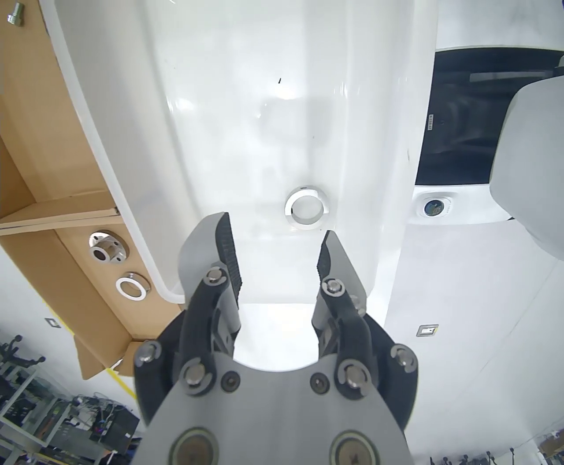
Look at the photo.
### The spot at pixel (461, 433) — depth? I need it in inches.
Roughly 91.6 inches.

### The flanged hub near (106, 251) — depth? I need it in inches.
Roughly 11.1 inches.

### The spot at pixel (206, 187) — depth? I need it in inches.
Roughly 9.6 inches.

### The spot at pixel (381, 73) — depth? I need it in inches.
Roughly 7.0 inches.

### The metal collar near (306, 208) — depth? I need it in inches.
Roughly 9.5 inches.

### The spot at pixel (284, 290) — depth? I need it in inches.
Roughly 12.5 inches.

